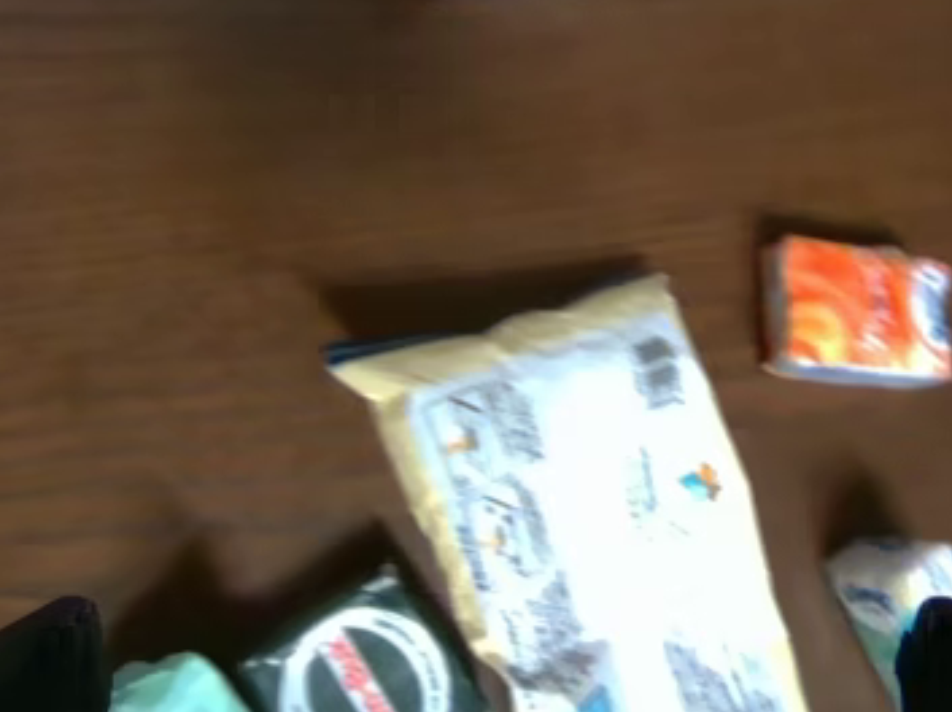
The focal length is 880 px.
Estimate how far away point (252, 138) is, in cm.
33.3
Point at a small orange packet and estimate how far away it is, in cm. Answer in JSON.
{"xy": [858, 330], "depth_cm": 33.4}
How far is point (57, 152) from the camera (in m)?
0.32
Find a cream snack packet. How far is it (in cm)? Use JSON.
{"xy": [548, 419], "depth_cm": 28.1}
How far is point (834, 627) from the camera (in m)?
0.35
